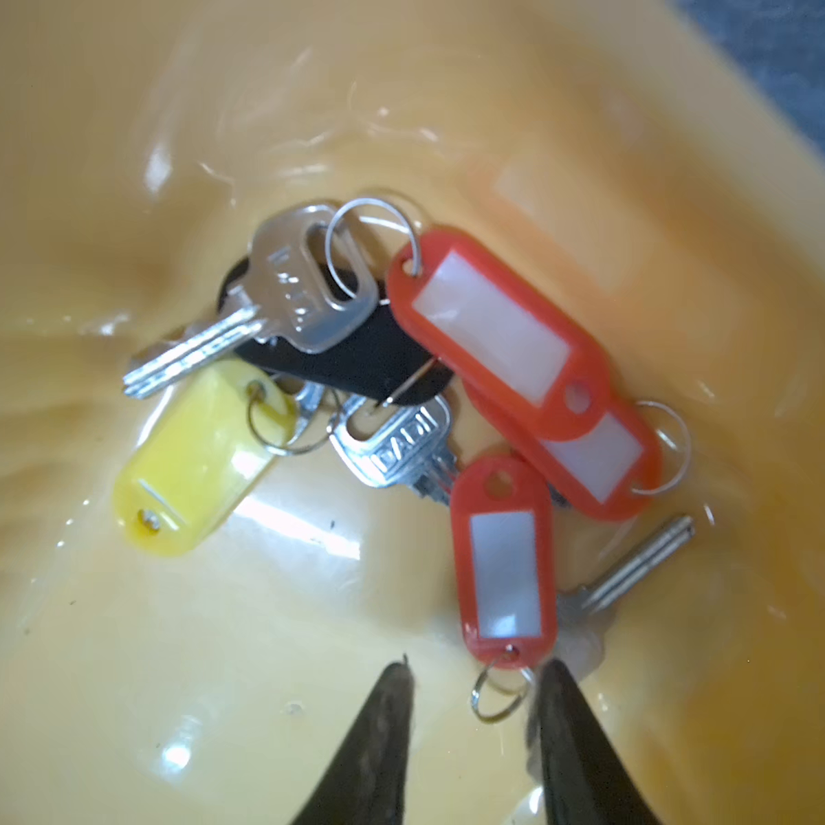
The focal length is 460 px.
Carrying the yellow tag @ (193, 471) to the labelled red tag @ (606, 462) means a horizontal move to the right in the frame.
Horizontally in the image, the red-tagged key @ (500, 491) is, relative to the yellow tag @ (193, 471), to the right.
